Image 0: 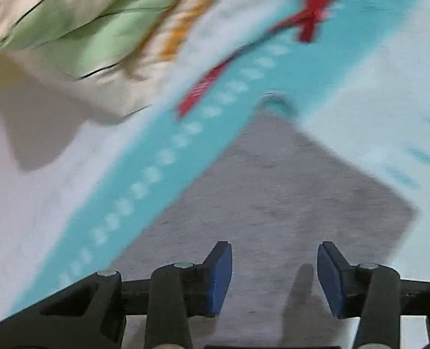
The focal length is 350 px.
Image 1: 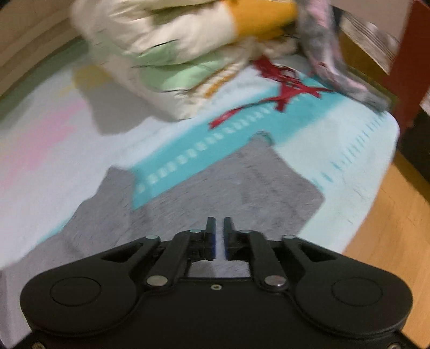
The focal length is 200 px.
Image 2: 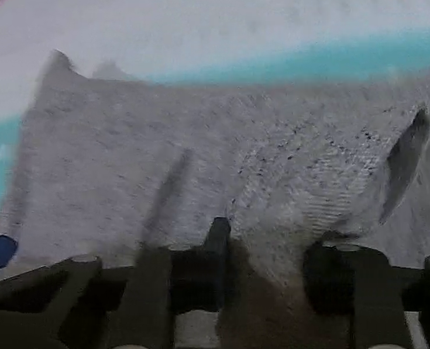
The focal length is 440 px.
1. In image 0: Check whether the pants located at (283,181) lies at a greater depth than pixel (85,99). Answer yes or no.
no
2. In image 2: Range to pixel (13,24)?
0.493 m
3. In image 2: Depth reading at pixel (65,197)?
0.227 m
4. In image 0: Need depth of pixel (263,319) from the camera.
0.188 m
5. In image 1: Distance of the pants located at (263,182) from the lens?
0.272 m
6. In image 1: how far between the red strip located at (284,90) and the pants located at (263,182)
0.216 m
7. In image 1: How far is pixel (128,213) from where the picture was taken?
0.260 m
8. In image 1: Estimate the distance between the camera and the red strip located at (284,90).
0.362 m
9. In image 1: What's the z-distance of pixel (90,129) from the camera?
0.346 m
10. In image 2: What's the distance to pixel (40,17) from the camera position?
0.462 m
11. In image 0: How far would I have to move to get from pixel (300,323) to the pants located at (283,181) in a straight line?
0.088 m
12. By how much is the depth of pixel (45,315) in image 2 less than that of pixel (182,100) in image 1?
0.228 m
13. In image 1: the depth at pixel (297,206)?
0.256 m
